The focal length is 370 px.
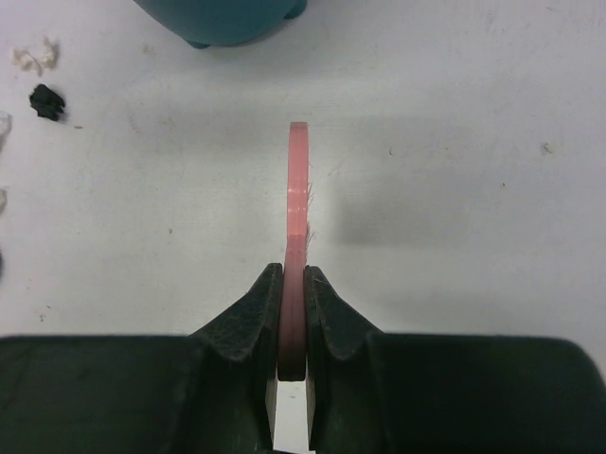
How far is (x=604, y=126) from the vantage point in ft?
1.118

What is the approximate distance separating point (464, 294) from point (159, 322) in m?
0.324

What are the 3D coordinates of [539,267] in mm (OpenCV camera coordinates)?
(221, 39, 343)

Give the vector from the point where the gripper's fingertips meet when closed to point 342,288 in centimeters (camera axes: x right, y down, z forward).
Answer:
(4.5, 4.4, 22.9)

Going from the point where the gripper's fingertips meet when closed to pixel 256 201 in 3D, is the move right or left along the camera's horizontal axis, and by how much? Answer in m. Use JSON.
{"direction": "left", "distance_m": 0.045}

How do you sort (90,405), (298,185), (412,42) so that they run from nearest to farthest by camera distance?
(90,405), (298,185), (412,42)

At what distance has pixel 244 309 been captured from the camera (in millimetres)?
94

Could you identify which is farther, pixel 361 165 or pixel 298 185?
pixel 361 165

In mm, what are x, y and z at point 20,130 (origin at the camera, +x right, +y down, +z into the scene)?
(-362, -122, 475)

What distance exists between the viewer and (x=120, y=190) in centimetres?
43.8

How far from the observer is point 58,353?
3.3 cm

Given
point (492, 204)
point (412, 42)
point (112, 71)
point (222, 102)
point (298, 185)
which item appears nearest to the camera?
point (298, 185)

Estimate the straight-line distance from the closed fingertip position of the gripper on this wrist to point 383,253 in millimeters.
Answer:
239

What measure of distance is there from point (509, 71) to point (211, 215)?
0.338 m

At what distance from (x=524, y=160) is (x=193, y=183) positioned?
0.341 metres

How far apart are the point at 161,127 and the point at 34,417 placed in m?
0.447

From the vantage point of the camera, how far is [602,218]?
336 mm

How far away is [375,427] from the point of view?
3.3 cm

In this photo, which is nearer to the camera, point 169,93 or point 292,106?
point 292,106

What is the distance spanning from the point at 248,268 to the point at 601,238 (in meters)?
0.337

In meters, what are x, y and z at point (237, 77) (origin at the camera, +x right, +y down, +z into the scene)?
(-0.072, -0.168, 0.419)

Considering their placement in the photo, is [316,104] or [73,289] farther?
[73,289]

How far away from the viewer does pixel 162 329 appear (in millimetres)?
415

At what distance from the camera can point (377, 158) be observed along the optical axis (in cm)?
38.1

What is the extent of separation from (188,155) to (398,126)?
0.232 m

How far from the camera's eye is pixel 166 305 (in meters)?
0.416

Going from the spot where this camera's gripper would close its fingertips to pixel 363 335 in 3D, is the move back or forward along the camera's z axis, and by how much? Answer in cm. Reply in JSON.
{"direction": "back", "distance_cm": 7.1}
